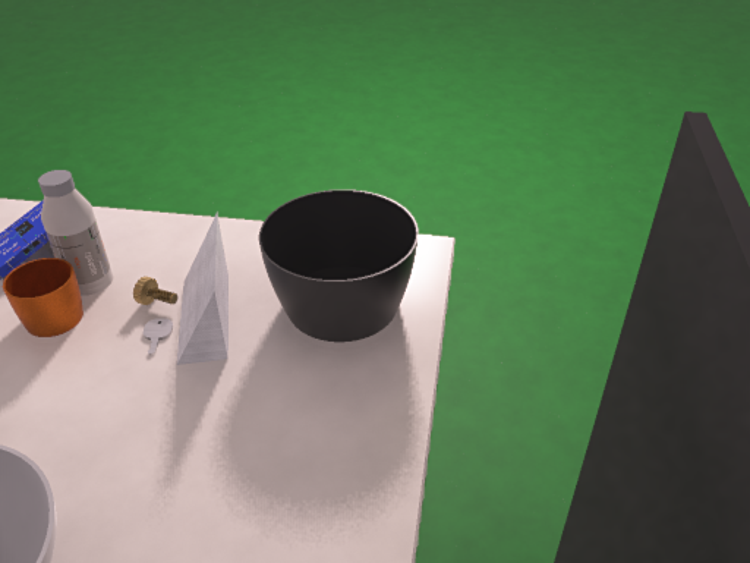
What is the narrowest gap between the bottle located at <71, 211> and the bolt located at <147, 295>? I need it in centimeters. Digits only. 5
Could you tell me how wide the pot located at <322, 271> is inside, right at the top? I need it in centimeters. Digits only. 15
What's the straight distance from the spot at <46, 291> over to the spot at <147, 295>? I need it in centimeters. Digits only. 10
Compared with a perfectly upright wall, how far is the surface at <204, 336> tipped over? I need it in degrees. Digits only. 0
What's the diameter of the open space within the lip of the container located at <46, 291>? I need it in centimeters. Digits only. 6
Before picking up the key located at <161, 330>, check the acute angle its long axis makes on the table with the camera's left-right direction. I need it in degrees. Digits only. 88
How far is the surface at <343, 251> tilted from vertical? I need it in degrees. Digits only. 16
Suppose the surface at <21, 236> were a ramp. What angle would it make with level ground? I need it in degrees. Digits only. 18
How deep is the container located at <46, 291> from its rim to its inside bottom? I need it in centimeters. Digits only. 5
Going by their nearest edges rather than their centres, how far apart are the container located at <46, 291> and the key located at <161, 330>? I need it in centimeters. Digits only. 7
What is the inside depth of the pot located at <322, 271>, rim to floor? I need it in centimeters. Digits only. 9
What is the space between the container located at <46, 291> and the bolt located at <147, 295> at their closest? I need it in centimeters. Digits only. 5
